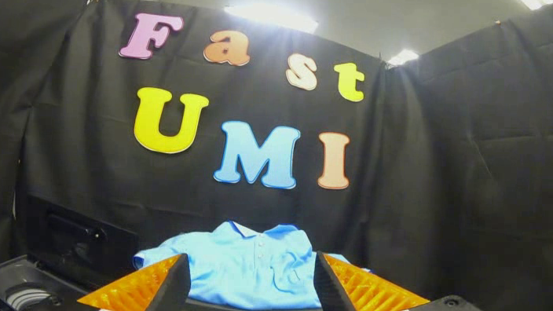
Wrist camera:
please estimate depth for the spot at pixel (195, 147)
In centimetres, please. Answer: 105.7
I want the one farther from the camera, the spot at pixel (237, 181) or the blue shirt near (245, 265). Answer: spot at pixel (237, 181)
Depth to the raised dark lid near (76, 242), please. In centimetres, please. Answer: 43.0
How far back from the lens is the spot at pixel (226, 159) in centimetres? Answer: 107.6
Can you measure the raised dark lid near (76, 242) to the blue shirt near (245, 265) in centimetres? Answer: 41.3
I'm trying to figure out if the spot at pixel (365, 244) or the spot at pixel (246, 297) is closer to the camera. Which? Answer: spot at pixel (246, 297)
